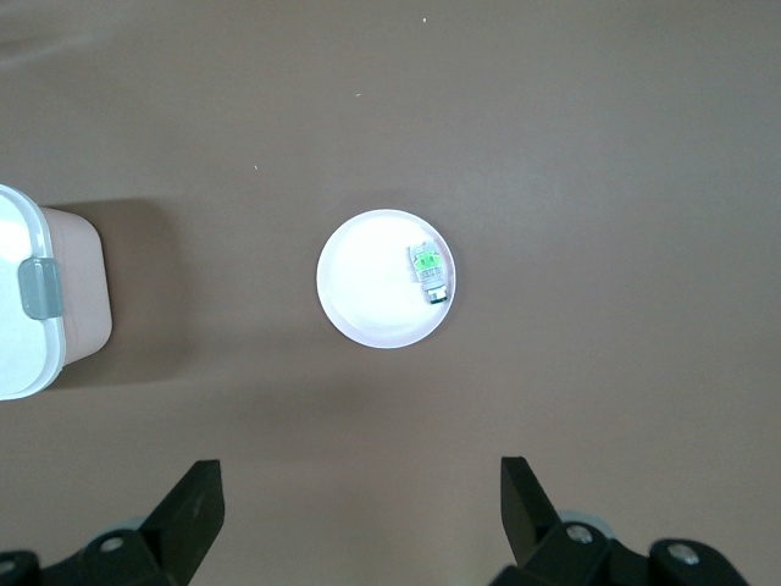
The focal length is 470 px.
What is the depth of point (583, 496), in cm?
65.8
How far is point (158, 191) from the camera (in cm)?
63.6
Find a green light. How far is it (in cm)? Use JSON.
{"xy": [428, 274], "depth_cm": 61.3}
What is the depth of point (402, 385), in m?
0.65
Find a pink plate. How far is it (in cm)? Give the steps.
Position in the image: (366, 288)
Edge pixels: (316, 278), (457, 278)
Apparent span = 457 - 316 = 141 px
Physical span ≈ 18.5 cm
Distance = focal length · physical span / apparent span = 470 · 18.5 / 141 = 61.7 cm
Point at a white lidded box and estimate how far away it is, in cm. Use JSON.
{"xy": [18, 354], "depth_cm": 50.7}
